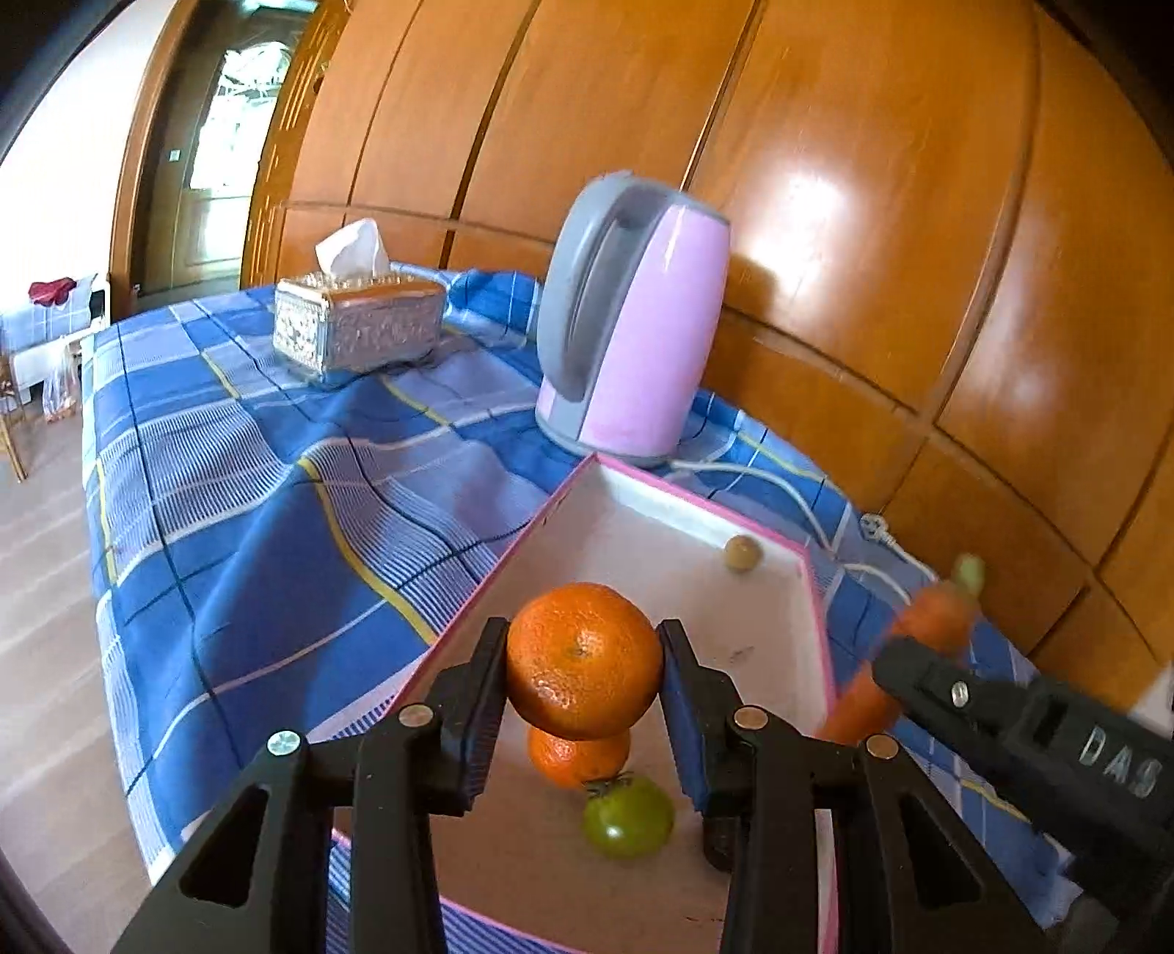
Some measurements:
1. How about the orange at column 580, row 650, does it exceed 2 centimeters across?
Yes.
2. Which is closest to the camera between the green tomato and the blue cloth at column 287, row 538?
Should be the green tomato.
